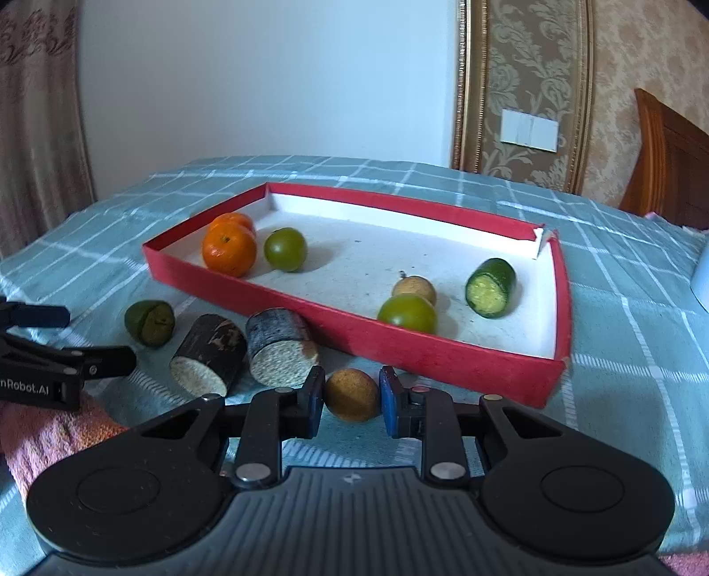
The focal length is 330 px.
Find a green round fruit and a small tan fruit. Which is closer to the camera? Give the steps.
Green round fruit: at (286, 249), depth ≈ 24.3 cm
Small tan fruit: at (414, 289), depth ≈ 19.9 cm
Comparison: 19.9 < 24.3
Answer: small tan fruit
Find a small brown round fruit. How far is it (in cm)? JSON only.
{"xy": [352, 394], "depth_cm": 13.2}
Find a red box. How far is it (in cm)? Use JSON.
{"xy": [447, 354], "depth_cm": 15.2}
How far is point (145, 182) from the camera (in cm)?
57.4
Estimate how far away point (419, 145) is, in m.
0.83
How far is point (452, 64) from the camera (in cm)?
64.8
